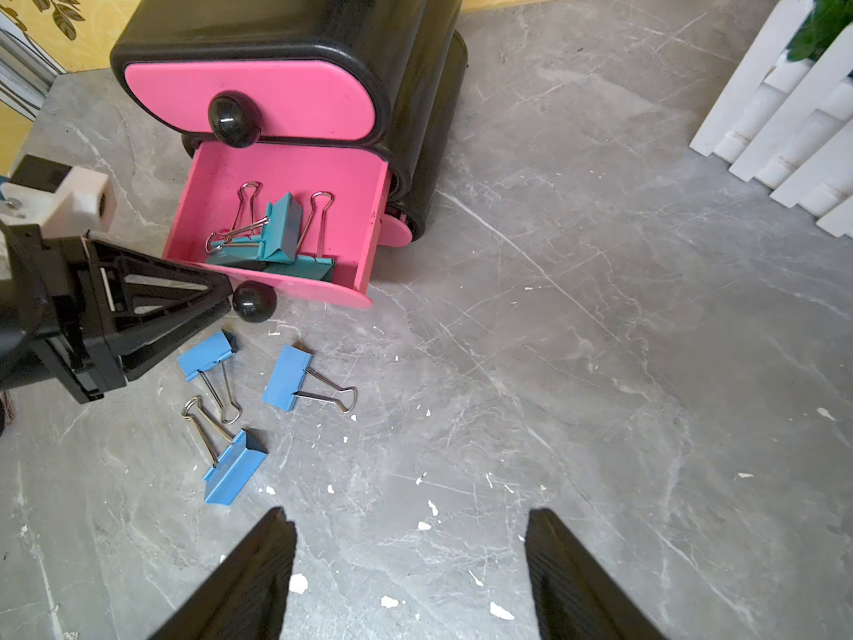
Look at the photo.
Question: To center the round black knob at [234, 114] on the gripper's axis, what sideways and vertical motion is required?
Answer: Left 4.2 inches / up 3.8 inches

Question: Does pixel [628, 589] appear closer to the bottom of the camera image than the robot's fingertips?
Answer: Yes

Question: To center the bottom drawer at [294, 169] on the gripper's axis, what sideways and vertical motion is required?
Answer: Left 3.7 inches / up 2.3 inches

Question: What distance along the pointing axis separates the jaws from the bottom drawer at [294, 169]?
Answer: Approximately 10.4 inches

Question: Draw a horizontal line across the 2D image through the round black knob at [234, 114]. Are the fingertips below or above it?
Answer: Below

